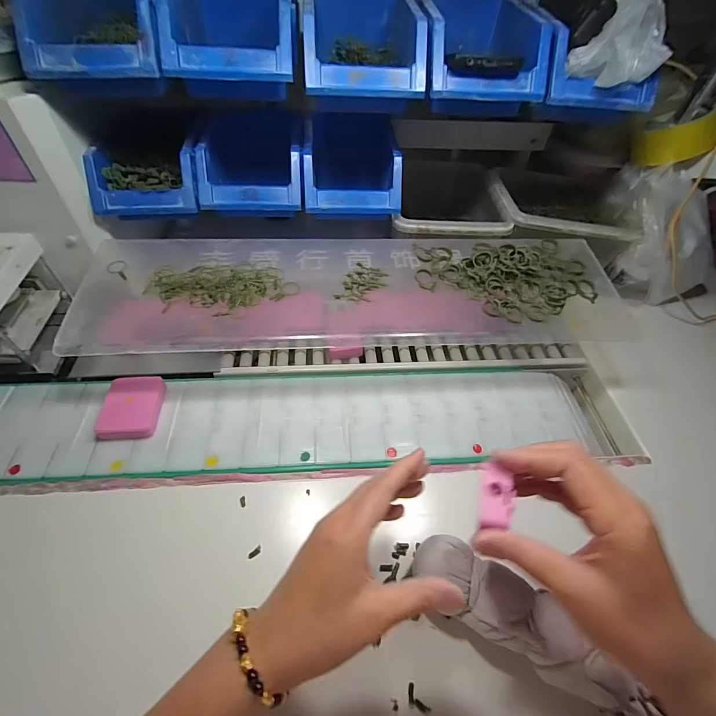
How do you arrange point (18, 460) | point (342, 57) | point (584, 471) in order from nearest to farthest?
point (584, 471) < point (18, 460) < point (342, 57)

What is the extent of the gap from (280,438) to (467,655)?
0.255 meters

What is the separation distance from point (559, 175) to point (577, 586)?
0.652m

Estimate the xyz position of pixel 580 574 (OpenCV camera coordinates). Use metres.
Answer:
(0.120, 0.117, 0.205)

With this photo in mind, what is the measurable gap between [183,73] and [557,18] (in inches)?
15.35

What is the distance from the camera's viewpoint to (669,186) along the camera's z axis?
49.5 cm

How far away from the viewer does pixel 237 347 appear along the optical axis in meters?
0.389

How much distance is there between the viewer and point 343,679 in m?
0.292

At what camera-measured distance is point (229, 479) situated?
0.387 meters

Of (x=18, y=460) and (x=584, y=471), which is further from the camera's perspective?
(x=18, y=460)

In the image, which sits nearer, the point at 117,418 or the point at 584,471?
the point at 584,471

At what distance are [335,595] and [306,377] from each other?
0.282 m

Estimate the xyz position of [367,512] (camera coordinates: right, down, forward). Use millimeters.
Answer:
(6, 99, 241)

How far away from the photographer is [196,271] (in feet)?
1.415

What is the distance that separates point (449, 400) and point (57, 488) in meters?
0.424

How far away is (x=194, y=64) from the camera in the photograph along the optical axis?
14.26 inches

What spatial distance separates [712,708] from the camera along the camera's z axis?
184 millimetres

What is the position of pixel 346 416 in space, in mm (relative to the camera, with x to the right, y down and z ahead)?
(-13, 67, 434)

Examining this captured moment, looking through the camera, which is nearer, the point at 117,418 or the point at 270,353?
the point at 117,418

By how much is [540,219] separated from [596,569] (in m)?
0.448

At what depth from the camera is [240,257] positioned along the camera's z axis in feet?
1.494

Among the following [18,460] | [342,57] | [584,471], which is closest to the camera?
[584,471]

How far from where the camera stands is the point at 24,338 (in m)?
0.454
